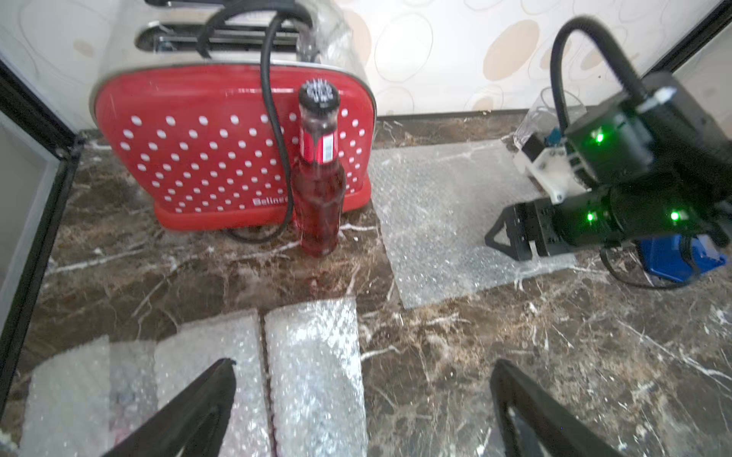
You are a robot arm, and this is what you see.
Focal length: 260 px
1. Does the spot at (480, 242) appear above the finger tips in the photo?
Yes.
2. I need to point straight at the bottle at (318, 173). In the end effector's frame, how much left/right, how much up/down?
1.5 inches to the left, then 1.1 inches up.
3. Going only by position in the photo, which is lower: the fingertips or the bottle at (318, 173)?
The fingertips.
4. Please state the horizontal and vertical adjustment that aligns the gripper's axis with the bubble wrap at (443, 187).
5.4 inches to the right, then 2.0 inches down.
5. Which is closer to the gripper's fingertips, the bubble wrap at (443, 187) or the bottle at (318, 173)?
The bottle.
